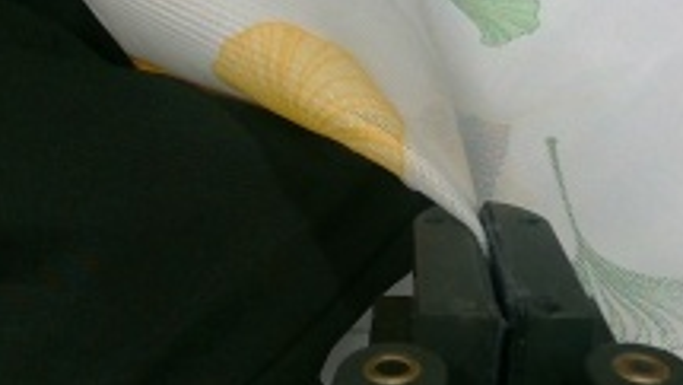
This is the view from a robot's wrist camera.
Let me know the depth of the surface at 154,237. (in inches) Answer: 6.5
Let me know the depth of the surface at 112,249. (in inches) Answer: 6.4
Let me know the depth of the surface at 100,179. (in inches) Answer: 6.7
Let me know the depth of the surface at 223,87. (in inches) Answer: 6.8
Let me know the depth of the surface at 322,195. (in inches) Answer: 6.8
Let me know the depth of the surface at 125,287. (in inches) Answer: 6.2
